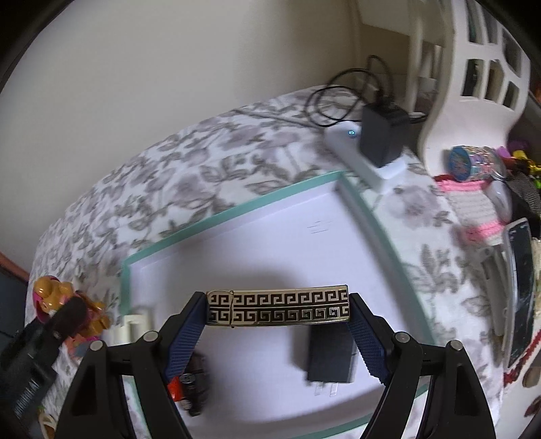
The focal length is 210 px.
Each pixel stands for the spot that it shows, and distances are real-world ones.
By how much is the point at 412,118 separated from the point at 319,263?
1.053ft

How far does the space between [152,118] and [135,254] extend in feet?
1.142

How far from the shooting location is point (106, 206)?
33.8 cm

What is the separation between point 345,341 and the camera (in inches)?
5.29

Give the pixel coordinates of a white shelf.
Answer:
(459, 121)

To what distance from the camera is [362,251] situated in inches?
7.53

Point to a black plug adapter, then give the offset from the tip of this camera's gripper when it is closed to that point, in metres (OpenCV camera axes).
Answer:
(329, 358), offset (0.040, 0.053, 0.002)

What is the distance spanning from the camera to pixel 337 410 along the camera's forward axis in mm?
128

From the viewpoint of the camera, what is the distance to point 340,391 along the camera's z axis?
13.7 cm

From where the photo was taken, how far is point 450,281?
0.507 feet

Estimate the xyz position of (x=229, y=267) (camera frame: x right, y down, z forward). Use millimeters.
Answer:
(-47, 31, 213)

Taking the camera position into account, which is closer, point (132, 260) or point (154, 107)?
point (132, 260)

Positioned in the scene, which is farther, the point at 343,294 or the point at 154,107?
the point at 154,107

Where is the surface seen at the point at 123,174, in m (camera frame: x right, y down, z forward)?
(-0.356, -0.150, 0.378)

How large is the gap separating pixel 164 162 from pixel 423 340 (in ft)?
1.527

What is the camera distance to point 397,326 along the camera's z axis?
0.495 feet

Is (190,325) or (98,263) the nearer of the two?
(190,325)

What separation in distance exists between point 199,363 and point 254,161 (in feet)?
0.843

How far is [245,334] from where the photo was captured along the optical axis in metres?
0.178
